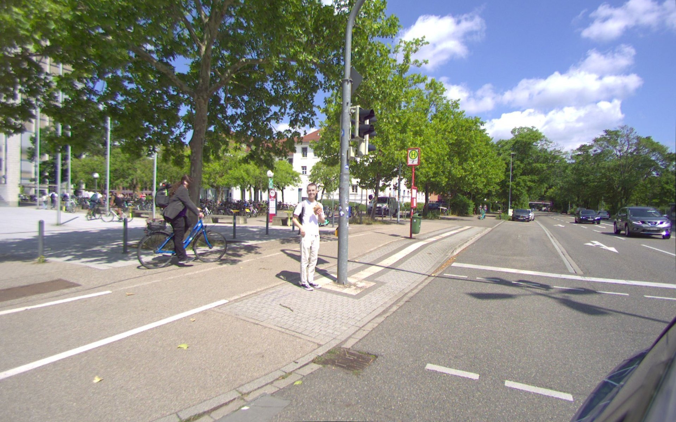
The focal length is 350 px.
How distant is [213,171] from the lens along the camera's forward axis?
1088 inches

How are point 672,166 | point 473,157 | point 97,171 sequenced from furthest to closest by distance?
point 672,166 > point 97,171 > point 473,157

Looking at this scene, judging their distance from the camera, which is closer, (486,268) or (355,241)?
(486,268)

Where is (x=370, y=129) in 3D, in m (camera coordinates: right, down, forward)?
(0.70, -1.40, 6.52)

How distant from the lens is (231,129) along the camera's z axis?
13.5 m

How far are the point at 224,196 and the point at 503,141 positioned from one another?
51.3 metres

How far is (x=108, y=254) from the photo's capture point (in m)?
8.28

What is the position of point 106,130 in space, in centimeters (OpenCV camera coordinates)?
(-679, -221, 1045)

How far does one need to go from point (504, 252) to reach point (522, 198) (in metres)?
45.0

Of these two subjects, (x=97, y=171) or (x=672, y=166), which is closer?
(x=97, y=171)

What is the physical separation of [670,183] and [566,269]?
82.9m

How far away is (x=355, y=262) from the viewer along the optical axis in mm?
8477

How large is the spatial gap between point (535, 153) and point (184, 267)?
224 ft

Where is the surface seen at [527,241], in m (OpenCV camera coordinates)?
(8.34, 1.43, 14.98)

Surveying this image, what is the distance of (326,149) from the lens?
20757 mm

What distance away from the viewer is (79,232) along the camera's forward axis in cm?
1501

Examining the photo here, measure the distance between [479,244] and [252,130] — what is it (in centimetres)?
950

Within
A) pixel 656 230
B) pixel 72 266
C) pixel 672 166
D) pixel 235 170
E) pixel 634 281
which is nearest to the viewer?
pixel 72 266

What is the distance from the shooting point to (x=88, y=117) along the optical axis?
9.26m

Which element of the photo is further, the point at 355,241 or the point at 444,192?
the point at 444,192

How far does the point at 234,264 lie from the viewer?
746 centimetres

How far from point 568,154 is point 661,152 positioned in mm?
14567

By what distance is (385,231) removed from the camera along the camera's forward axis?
49.5 ft
